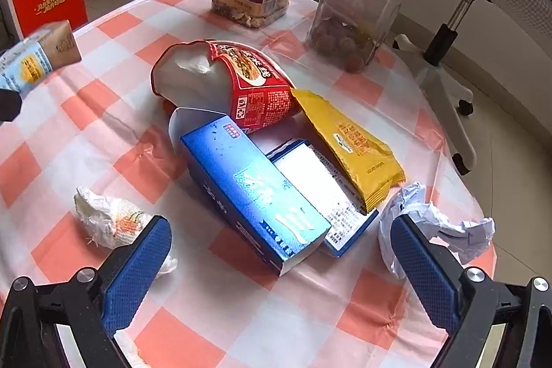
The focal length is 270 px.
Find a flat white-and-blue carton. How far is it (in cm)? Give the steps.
Location: (322, 195)
Endpoints: (275, 148), (358, 236)
Span in the image = √((358 − 275)² + (236 − 148)²) = 121 px
Actual span ≈ 10.1 cm
Depth = focal length × actual span / span in the image = 270 × 10.1 / 121 = 22.5 cm
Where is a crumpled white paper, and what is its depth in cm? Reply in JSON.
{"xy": [436, 226], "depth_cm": 15.3}
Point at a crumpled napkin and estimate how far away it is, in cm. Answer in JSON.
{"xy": [111, 217], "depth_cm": 15.2}
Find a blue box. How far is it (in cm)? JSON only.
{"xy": [252, 195], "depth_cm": 15.4}
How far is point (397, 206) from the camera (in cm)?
17.4
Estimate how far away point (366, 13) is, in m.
0.283
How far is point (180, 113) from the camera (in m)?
0.189
